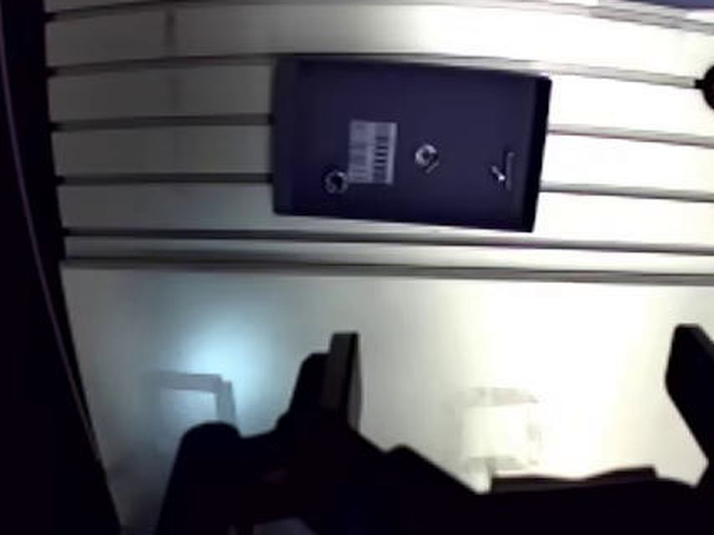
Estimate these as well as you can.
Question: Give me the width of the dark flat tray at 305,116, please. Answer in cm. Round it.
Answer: 13 cm

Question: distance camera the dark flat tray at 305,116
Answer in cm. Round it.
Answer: 50 cm

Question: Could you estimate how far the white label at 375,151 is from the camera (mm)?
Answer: 509 mm

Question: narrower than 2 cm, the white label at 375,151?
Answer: No

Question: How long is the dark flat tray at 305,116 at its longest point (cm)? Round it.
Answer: 21 cm

